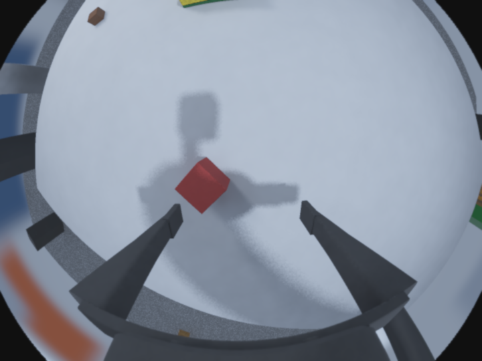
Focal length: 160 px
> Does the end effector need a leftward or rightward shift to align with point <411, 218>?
right
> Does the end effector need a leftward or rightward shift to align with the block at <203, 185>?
left
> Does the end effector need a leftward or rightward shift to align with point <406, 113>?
right
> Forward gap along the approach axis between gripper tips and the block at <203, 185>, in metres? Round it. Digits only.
0.02
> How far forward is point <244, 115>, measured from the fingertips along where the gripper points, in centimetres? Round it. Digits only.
6
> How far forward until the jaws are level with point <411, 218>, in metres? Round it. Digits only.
0.04
